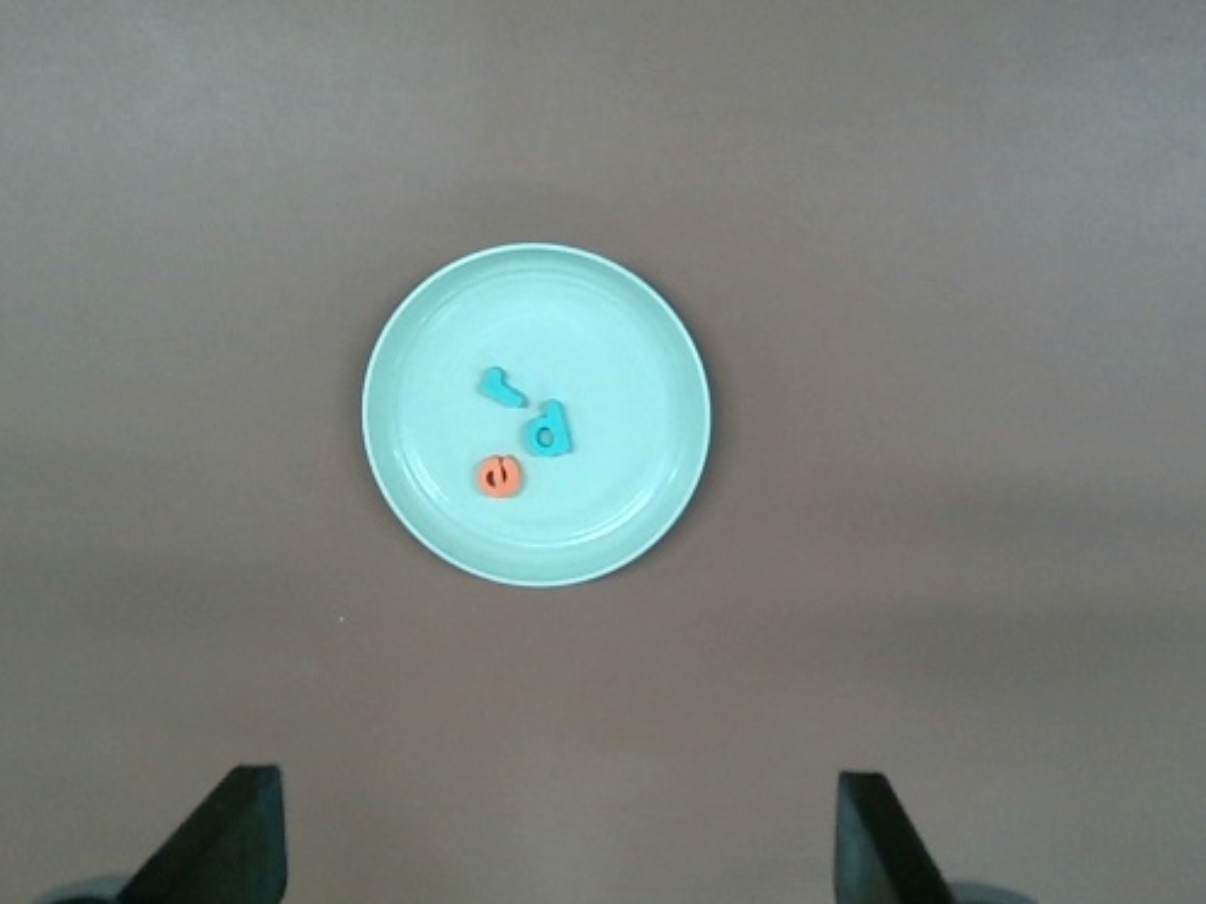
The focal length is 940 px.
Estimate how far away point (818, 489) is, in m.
0.569
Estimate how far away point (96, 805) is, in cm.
62.1
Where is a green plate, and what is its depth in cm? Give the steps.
Pixel: (626, 351)
Edge pixels: (361, 415), (711, 415)
Size in pixels = 711 - 361 = 350 px
Actual size ~ 20.0 cm
Distance = focal length * actual size / size in pixels = 940 * 20.0 / 350 = 53.7 cm
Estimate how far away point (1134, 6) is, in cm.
51.2
